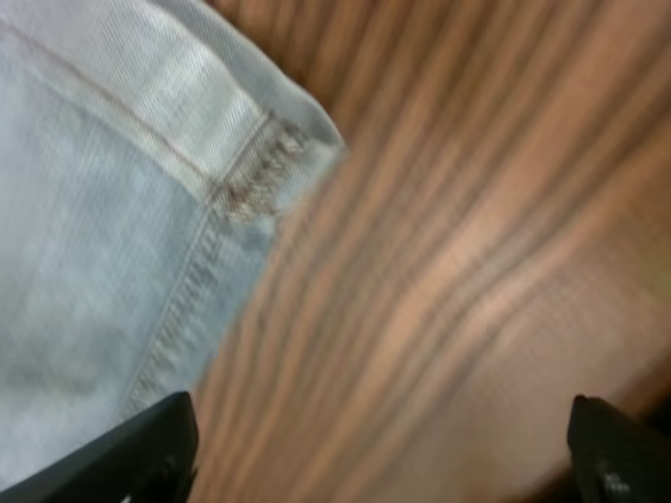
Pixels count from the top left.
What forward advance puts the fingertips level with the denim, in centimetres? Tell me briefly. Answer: Approximately 4.5 cm.
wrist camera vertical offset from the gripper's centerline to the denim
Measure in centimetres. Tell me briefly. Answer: Should be 4.8 cm up.
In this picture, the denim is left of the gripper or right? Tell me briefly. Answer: Left, that's it.
